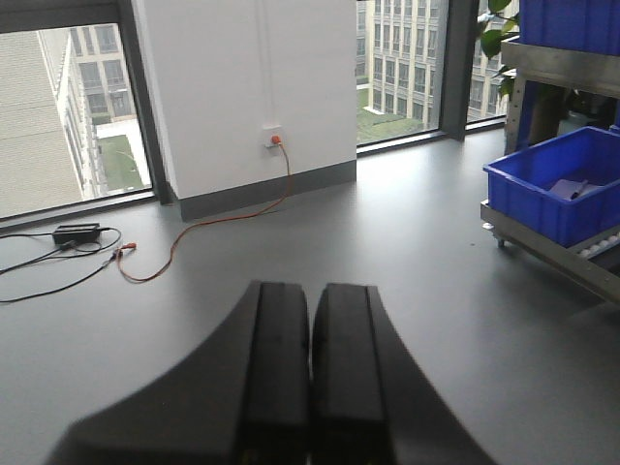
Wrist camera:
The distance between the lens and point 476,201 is 2.16 metres.
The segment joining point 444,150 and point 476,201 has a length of 0.66 metres.
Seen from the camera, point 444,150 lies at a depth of 2.75 metres.
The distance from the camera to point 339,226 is 2.02 metres.
